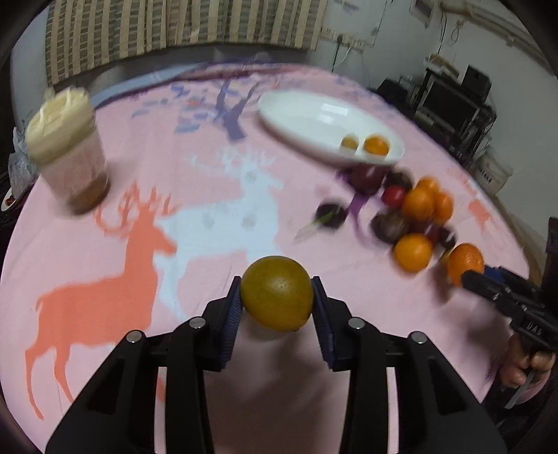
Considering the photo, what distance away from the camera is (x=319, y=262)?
0.18 meters

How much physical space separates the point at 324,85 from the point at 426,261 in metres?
0.65

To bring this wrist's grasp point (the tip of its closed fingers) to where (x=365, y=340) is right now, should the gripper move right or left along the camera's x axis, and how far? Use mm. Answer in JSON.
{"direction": "right", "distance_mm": 33}

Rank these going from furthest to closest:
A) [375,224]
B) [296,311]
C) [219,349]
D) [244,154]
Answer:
[244,154] → [375,224] → [296,311] → [219,349]

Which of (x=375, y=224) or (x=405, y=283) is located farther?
(x=375, y=224)

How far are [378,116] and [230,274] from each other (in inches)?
21.95

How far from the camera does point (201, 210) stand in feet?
0.62

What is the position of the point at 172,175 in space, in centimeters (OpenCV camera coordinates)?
(-11.5, -6.0, 21.4)

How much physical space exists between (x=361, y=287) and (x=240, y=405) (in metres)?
0.13

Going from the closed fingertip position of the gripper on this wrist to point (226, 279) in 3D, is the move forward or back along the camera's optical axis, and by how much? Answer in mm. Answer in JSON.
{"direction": "forward", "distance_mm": 25}

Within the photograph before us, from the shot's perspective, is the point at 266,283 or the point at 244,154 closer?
the point at 266,283

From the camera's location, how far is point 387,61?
1.01m

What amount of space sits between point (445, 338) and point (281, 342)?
0.16m

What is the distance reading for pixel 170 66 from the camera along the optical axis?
748 mm

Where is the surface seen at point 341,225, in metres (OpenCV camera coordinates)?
(0.066, -0.004, 0.209)

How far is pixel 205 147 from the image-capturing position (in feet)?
0.84

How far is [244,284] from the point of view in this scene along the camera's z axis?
0.337 feet

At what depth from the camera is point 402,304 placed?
161mm

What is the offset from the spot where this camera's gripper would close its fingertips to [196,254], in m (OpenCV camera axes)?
(-0.063, -0.015, 0.032)

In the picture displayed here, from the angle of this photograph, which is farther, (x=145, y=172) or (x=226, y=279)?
(x=145, y=172)

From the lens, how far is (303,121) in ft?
1.12

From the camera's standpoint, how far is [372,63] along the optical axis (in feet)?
3.38

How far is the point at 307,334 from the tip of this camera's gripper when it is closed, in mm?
46

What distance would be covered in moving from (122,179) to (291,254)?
209 mm

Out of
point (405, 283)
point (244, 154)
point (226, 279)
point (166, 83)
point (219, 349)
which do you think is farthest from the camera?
point (166, 83)

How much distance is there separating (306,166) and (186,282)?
0.19m

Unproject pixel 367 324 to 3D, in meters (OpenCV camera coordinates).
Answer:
(0.036, 0.038, 0.075)
